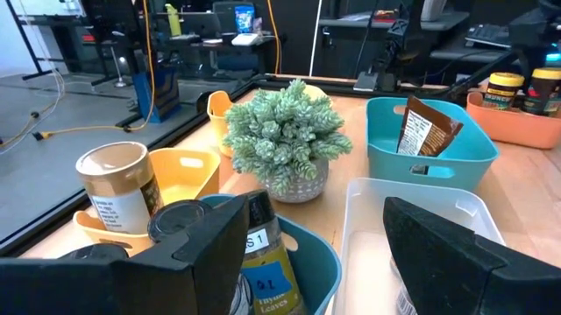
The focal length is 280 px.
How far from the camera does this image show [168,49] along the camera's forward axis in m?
2.371

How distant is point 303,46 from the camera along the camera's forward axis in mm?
2505

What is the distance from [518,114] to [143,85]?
9.837 ft

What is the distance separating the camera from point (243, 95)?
2.538ft

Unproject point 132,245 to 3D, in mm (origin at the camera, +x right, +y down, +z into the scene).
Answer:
(-138, 77, 258)

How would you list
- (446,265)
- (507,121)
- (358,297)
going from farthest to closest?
1. (507,121)
2. (358,297)
3. (446,265)

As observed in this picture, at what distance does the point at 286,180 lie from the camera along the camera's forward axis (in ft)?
1.017

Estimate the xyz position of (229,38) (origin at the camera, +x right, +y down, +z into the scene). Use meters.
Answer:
(-0.422, -0.954, 2.209)

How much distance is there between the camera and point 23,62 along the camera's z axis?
12.648ft

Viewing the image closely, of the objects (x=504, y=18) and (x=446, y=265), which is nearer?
(x=446, y=265)

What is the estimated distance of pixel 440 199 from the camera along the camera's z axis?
29.2 centimetres

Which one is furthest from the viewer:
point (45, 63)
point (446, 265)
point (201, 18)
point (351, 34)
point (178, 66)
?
point (45, 63)

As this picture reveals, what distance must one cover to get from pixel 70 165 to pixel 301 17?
7.241 ft

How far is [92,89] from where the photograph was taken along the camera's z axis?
3.934 metres

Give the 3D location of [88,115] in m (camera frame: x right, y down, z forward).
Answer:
(-2.153, -0.507, 3.105)

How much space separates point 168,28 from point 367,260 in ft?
9.070

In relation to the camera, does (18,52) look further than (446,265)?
Yes

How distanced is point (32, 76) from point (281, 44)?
4133mm

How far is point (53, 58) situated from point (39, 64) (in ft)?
0.604

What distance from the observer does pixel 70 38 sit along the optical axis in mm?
3971

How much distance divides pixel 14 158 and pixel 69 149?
387mm

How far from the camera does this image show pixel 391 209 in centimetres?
9.8
